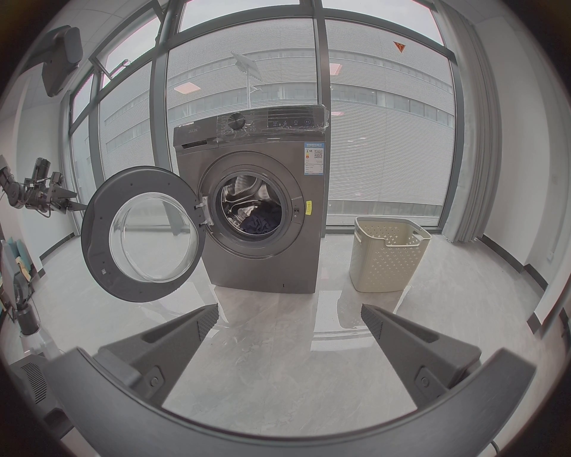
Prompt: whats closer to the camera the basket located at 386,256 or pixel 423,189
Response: the basket located at 386,256

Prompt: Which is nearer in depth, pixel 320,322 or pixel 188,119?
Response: pixel 320,322

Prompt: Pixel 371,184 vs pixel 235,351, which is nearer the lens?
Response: pixel 235,351

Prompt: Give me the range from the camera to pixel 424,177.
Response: 1127 millimeters

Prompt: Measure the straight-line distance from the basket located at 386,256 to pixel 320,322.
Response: 427 millimeters

